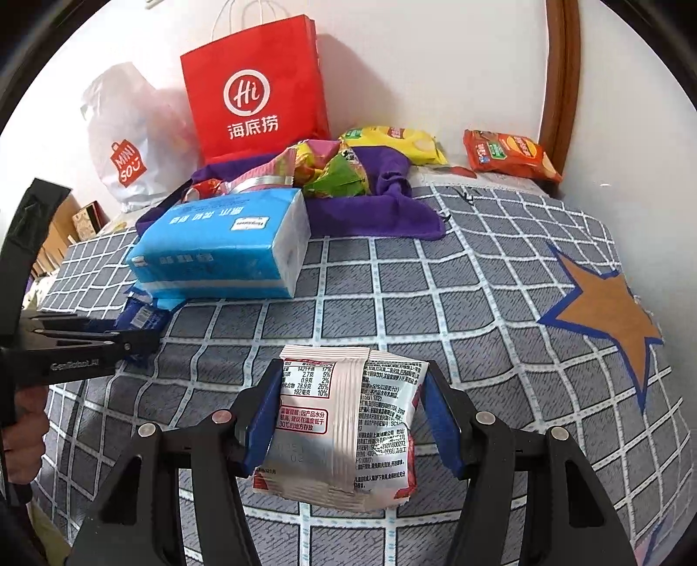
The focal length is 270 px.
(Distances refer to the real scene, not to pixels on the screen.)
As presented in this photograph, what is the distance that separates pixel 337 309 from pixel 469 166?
38.8cm

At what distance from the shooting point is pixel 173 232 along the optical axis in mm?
180

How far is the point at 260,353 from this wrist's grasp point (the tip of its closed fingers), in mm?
73

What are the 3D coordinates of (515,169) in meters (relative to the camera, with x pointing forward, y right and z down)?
(0.378, 0.289, -0.227)

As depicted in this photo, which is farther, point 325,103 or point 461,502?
point 325,103

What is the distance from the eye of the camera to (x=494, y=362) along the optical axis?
0.149 m

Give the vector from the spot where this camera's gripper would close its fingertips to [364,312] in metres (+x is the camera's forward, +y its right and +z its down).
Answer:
(0.058, 0.006, -0.025)

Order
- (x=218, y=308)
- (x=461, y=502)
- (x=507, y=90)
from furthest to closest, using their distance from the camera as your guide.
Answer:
(x=507, y=90) → (x=218, y=308) → (x=461, y=502)

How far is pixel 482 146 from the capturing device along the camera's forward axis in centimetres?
38.1

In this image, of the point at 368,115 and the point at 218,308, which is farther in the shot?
the point at 368,115

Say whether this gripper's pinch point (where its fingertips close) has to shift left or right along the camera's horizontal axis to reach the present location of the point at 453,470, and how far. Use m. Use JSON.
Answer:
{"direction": "right", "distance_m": 0.028}

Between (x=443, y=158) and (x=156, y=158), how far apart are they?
0.505 m

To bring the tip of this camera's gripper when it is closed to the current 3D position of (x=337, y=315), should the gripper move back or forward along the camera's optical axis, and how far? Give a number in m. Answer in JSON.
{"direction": "forward", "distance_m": 0.058}

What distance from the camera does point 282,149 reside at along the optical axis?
0.382m

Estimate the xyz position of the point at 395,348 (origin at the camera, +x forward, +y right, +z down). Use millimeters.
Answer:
(166, 26, 33)

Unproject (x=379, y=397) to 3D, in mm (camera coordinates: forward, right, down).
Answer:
(93, 9, 37)

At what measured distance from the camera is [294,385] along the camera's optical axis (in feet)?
0.317

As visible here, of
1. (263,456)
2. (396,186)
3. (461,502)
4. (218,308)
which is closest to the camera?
(263,456)

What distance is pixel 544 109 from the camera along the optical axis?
352mm

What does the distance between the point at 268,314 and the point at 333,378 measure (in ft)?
0.364

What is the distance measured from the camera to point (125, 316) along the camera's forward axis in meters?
0.167

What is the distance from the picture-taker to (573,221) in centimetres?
27.3

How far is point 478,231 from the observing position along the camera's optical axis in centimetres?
24.7

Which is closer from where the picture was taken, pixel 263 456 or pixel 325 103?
pixel 263 456

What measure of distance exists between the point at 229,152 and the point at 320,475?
1.600ft

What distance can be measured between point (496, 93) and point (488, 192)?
11.32 inches

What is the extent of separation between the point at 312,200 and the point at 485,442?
0.226 metres
